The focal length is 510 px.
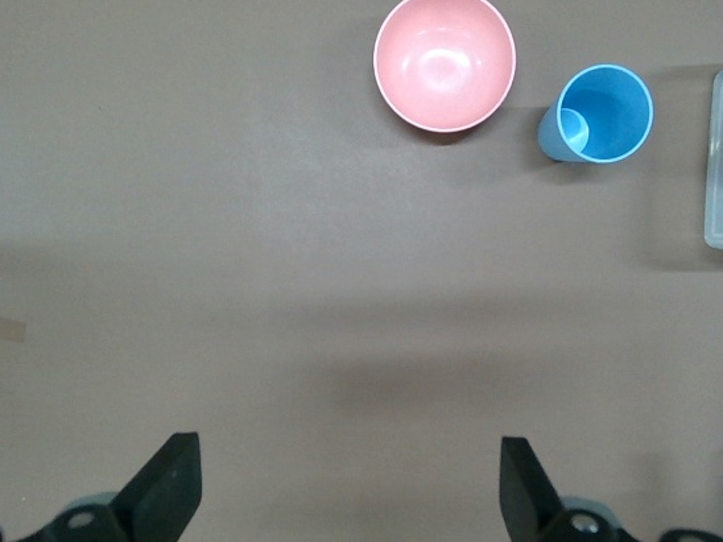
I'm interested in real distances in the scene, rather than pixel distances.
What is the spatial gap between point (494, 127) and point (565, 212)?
11.9 centimetres

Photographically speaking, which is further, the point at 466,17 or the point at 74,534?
the point at 466,17

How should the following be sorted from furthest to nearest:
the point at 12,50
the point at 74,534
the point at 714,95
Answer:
the point at 12,50 > the point at 714,95 > the point at 74,534

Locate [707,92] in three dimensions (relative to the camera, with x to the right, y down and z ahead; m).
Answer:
(0.366, -0.188, 0.513)

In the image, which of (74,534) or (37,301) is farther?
(37,301)

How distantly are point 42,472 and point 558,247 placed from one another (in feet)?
2.046

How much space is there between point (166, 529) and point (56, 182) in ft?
1.759

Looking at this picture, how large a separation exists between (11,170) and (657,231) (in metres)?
0.697

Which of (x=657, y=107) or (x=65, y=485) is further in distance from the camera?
(x=65, y=485)

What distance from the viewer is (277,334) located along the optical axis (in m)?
0.561

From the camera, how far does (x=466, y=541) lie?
0.572 meters

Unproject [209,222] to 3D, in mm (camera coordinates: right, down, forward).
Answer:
(-163, -53, 555)

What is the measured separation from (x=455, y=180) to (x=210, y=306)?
0.297m

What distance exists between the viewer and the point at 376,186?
54.1 cm

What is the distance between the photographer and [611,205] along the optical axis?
0.529m

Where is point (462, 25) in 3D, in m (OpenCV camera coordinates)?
(0.100, -0.245, 0.497)

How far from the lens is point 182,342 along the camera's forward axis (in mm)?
568

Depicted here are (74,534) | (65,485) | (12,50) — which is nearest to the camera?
(74,534)

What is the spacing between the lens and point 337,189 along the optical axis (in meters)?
0.544

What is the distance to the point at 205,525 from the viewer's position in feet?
1.925

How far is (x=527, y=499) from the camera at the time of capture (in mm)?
117

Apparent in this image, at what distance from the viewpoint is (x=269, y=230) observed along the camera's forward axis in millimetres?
552

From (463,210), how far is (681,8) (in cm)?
30.9
